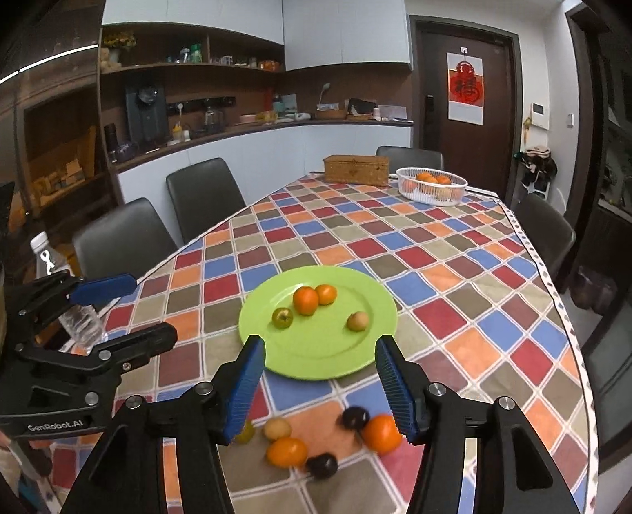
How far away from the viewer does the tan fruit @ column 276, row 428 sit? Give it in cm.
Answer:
19.7 centimeters
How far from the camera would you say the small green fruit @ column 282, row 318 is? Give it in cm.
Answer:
32.8 centimeters
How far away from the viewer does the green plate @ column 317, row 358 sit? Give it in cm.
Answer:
28.7 centimeters
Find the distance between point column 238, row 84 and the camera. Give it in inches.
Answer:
65.8 inches
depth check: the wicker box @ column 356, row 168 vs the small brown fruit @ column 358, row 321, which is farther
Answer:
the wicker box
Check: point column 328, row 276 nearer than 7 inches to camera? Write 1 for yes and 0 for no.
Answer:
0
